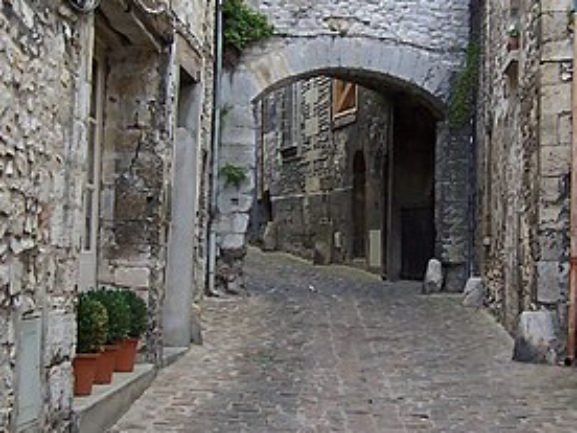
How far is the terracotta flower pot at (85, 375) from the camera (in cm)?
590.2
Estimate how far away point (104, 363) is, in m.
6.48
